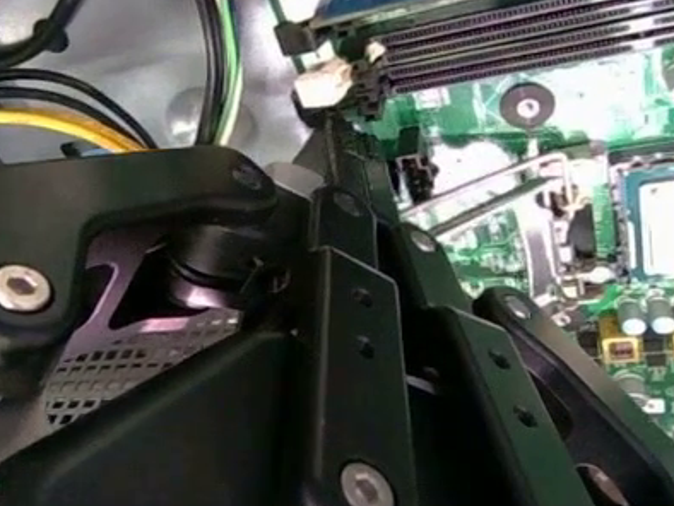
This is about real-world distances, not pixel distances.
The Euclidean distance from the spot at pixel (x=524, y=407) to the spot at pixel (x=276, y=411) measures 3 cm.
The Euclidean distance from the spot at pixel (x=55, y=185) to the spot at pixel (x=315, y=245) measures 4 cm.
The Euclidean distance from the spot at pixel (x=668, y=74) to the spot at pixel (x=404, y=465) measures 12 cm.
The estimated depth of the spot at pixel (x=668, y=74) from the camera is 15 cm.
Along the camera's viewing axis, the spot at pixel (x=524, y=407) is 9 cm out.
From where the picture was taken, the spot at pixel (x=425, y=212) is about 18 cm away.
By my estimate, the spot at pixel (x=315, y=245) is 10 cm from the camera.
